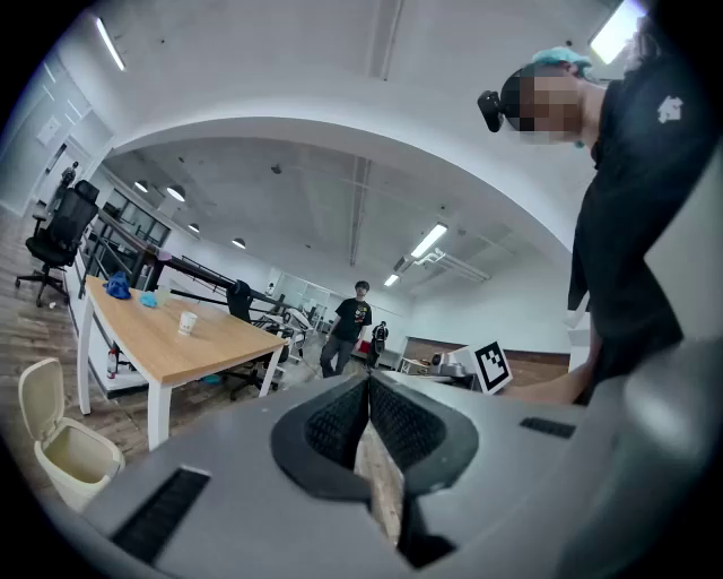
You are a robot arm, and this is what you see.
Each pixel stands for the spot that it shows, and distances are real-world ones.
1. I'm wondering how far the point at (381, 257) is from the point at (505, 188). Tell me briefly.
Somewhere around 432 centimeters.
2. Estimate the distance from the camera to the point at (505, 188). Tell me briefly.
Somewhere near 89 centimeters.
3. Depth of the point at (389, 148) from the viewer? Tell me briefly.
Around 92 centimeters.
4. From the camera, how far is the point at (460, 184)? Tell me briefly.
99 centimeters from the camera.
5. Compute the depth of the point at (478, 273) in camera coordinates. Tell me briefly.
Approximately 301 centimeters.
